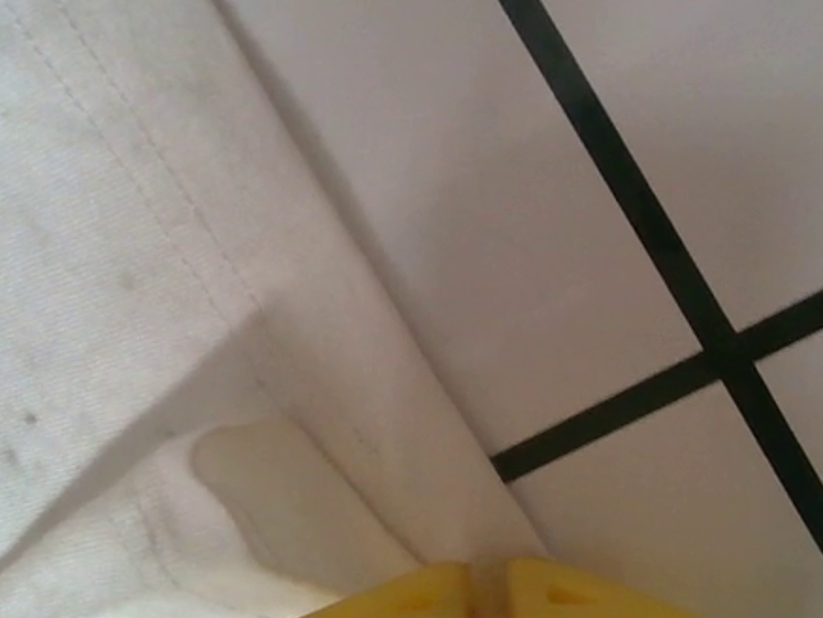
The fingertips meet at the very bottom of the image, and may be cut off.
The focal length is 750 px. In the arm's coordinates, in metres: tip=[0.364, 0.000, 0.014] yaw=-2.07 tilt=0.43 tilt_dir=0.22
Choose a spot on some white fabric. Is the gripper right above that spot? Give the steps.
White fabric: pixel (115, 268)
Where the gripper would land: (499, 579)
Gap right in the image ≈ -0.054 m
Gap up in the image ≈ 0.041 m
Image right, in the arm's axes = (cos(yaw), sin(yaw)) = (cos(-2.07), sin(-2.07)) = (-0.479, -0.878)
Image up, in the arm's axes = (-sin(yaw), cos(yaw)) = (0.878, -0.479)
Move = gap right × image right + gap up × image up = -0.054 × (-0.479, -0.878) + 0.041 × (0.878, -0.479) = (0.062, 0.028) m
Target = tip + move = (0.364, 0.000) + (0.062, 0.028) = (0.426, 0.028) m
Distance to move = √(0.062² + 0.028²) = 0.068 m
Lined up (within 0.02 m)? 0.068 ≥ 0.02, so no
